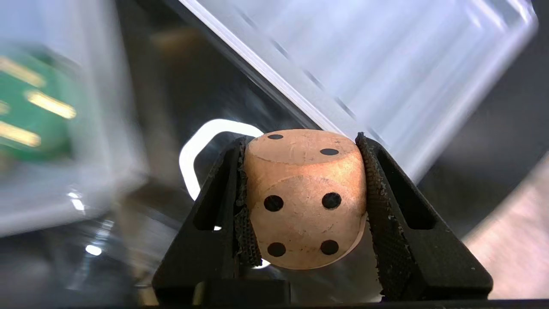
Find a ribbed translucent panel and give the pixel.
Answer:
(364, 55)

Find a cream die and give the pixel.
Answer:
(302,201)

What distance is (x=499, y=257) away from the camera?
65.6cm

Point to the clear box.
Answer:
(107, 150)

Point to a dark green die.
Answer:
[29, 111]
